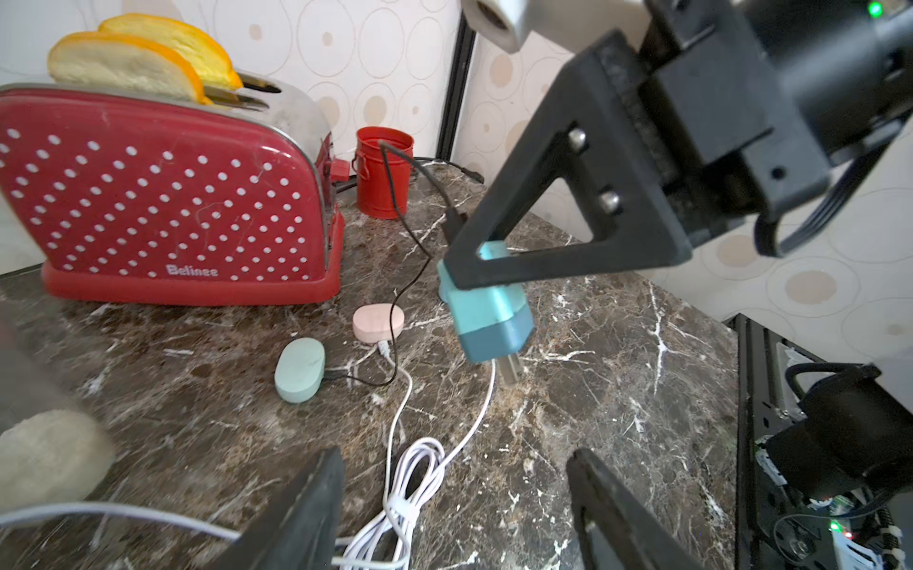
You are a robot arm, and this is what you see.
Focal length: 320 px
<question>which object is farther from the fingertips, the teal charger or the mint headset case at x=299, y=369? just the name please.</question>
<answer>The mint headset case.</answer>
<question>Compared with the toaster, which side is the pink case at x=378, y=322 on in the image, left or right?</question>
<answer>Right.</answer>
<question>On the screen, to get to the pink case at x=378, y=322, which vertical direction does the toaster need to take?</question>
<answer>Down.</answer>
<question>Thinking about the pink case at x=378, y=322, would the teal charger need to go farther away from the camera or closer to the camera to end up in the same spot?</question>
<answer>Farther.</answer>
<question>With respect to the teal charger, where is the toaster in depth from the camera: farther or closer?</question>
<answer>Farther.</answer>
